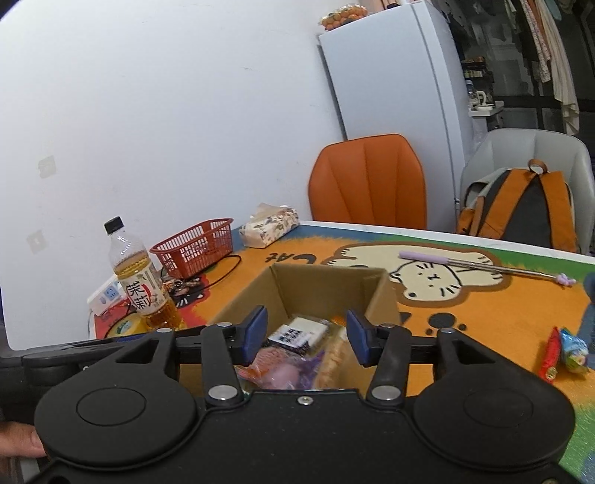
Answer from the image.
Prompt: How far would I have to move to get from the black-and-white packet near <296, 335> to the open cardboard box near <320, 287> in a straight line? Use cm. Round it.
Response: 6 cm.

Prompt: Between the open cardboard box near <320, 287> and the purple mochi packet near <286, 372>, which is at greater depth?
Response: The open cardboard box.

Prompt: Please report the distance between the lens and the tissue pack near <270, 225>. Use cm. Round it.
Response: 68 cm.

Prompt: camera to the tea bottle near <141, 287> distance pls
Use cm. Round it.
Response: 36 cm.

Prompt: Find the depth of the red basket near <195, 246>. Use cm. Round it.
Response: 62 cm.

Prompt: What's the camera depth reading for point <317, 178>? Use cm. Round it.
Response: 112 cm.

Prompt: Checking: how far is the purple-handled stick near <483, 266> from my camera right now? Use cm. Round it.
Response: 37 cm.

